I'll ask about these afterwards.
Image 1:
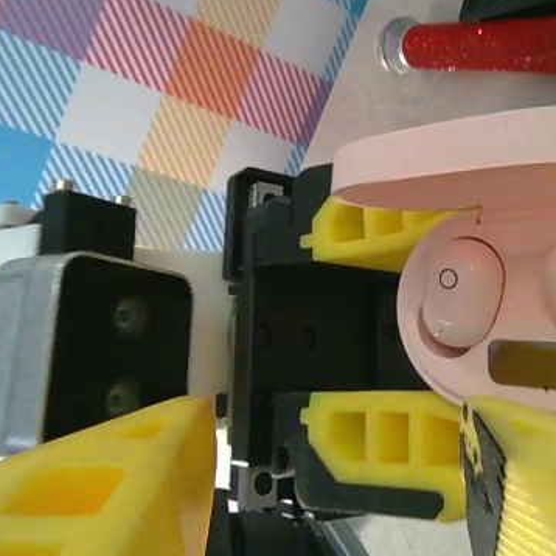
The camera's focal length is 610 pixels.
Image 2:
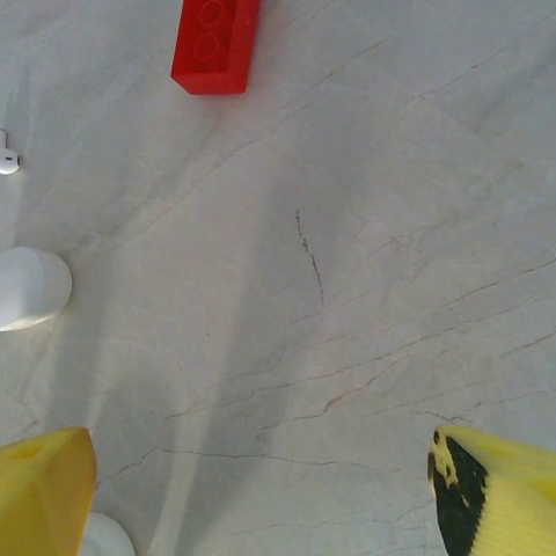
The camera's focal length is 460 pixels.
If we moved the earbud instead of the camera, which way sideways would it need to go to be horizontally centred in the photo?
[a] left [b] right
[b] right
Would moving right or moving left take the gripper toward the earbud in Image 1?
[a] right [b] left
[a] right
